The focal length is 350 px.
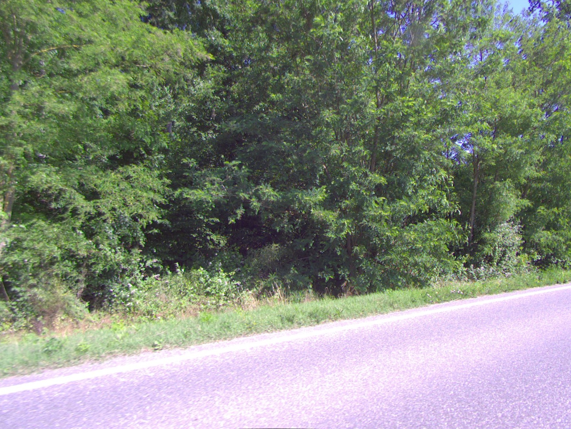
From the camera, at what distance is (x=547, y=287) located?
27.8 ft

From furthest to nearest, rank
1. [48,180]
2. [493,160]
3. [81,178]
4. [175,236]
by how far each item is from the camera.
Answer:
1. [493,160]
2. [175,236]
3. [81,178]
4. [48,180]

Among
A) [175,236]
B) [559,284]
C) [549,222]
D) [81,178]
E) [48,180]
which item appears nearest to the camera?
[48,180]

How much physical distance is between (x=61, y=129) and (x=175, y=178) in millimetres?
4499

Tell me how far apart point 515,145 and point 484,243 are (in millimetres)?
3526

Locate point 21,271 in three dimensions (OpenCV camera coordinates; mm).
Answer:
(-5378, 1118, 7044)

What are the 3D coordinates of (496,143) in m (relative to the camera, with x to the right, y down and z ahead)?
(7.28, -2.35, 12.29)

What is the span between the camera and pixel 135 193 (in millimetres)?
8499

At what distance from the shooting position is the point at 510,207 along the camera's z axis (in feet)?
47.7

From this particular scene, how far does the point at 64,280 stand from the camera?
848 centimetres

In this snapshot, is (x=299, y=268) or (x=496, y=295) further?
(x=299, y=268)

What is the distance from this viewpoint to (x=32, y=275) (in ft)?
24.3

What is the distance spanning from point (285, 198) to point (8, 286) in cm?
670

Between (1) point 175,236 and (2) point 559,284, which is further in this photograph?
(1) point 175,236

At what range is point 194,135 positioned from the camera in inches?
569

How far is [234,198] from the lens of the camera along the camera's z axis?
10.3 m

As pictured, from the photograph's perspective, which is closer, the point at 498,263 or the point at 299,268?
the point at 299,268

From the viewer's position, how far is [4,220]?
24.2 ft

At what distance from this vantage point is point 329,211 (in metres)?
9.14

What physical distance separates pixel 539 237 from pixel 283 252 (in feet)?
38.2

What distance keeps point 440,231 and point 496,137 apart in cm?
522

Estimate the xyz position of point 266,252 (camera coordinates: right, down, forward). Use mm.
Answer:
(-549, 1062, 10193)

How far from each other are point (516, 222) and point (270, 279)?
11.8 metres
